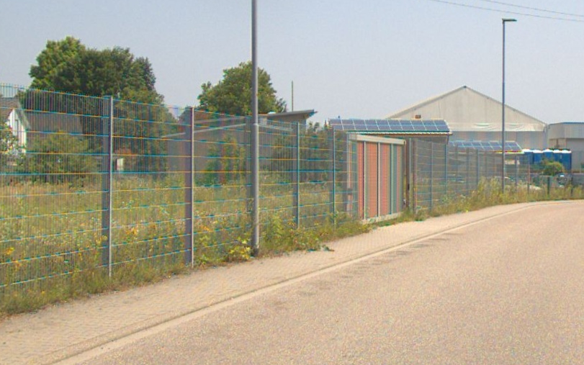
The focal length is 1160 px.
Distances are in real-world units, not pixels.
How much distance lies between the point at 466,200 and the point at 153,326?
28.7 metres

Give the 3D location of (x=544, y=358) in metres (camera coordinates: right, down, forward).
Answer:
(2.01, 1.34, 9.12)

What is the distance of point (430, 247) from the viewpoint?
2117 cm

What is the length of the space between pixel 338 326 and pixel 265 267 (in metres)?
5.73

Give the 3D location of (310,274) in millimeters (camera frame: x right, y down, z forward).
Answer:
(265, 1199, 15983)

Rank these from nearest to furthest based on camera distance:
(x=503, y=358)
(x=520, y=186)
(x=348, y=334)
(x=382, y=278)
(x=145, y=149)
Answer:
(x=503, y=358), (x=348, y=334), (x=145, y=149), (x=382, y=278), (x=520, y=186)

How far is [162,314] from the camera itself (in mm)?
11473

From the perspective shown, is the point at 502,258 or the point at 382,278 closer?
the point at 382,278

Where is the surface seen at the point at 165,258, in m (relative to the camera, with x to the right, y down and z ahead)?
(-1.66, 0.97, 15.94)

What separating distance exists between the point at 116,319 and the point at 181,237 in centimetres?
449

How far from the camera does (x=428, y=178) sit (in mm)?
33445

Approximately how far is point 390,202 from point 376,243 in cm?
829

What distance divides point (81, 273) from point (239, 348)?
348 cm

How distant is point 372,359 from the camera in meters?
9.09

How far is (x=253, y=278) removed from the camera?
48.9ft

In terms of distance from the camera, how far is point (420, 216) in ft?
101

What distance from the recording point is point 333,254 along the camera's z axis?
18794mm

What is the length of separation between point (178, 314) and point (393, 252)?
878cm

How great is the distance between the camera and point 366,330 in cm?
1070

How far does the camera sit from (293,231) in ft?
64.9

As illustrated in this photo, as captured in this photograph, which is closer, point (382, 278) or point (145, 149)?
point (145, 149)

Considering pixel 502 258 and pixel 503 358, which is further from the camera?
pixel 502 258

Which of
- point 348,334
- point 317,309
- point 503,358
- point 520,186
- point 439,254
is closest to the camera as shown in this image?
point 503,358
